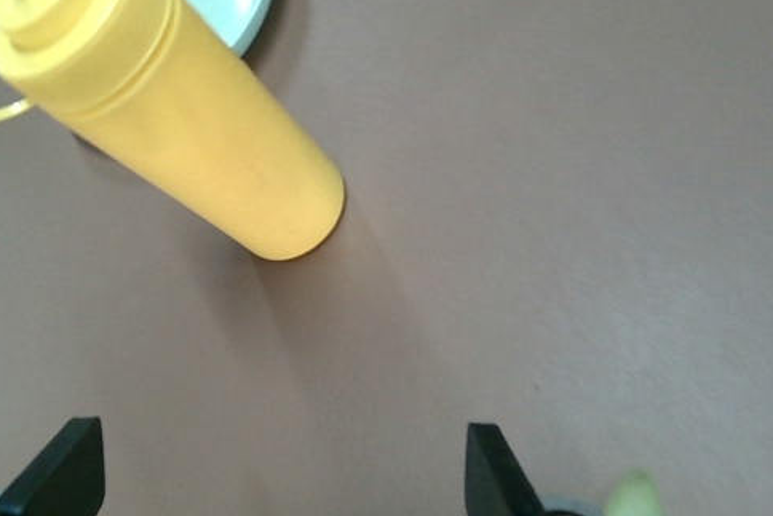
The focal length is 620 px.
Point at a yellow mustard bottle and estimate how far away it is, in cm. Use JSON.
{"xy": [98, 39], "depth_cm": 18.2}
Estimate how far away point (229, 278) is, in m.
0.333
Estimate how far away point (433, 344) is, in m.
0.270
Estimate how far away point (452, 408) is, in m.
0.255
